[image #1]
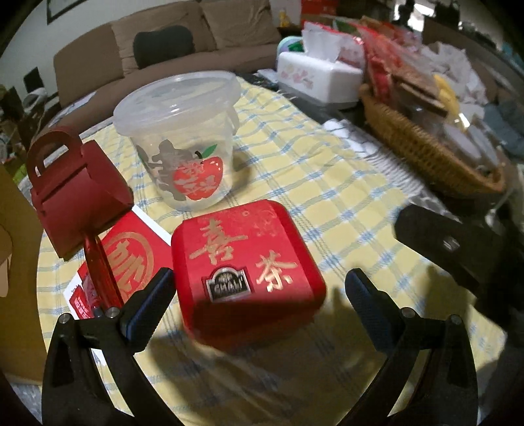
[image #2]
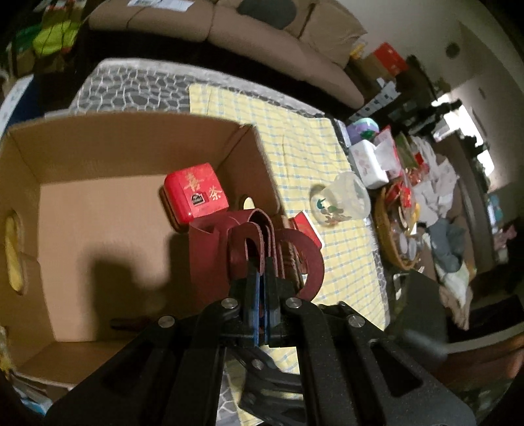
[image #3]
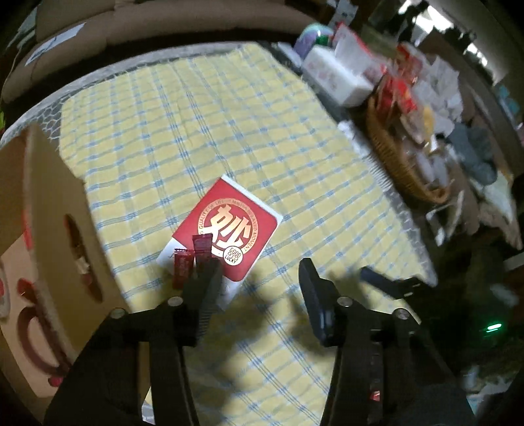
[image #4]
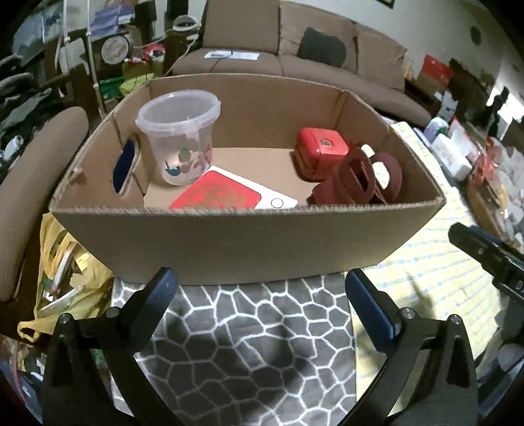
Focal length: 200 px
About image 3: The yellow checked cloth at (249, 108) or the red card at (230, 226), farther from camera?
The yellow checked cloth.

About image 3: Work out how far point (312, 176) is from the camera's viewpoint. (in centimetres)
Approximately 31.5 centimetres.

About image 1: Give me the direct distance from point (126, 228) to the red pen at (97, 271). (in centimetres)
Approximately 6.0 centimetres.

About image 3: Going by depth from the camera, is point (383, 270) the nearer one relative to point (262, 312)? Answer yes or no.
No.

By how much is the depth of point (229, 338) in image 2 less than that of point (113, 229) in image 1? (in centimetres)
11.8 centimetres.

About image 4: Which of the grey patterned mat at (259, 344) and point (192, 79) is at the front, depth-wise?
The grey patterned mat at (259, 344).

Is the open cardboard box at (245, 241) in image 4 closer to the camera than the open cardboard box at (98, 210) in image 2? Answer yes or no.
Yes.

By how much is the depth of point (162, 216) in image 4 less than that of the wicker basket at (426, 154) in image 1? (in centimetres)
8.3 centimetres.

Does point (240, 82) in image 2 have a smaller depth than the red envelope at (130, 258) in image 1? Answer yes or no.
No.

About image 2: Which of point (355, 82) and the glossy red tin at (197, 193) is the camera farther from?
Point (355, 82).

